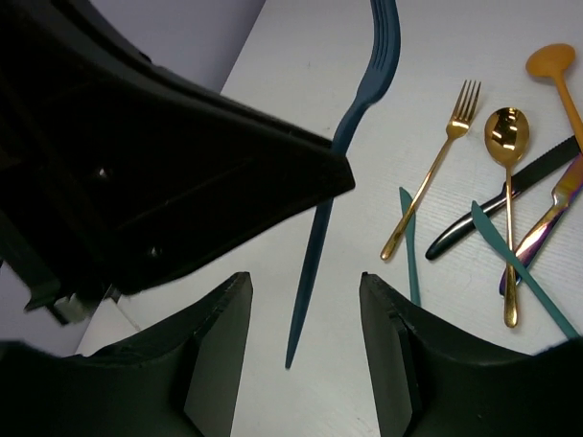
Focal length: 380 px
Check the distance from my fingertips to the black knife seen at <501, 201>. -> Approx. 11.2 inches.
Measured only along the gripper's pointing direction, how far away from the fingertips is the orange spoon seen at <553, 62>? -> Approx. 10.9 inches.
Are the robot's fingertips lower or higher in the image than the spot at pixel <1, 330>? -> Higher.
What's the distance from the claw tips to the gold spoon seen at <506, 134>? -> Approx. 12.0 inches.
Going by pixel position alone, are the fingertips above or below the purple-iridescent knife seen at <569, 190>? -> Below.
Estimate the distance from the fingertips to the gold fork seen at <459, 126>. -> Approx. 13.1 inches.
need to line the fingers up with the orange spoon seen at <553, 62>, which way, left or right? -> Right.
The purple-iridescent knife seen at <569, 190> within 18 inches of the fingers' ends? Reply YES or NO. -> YES.
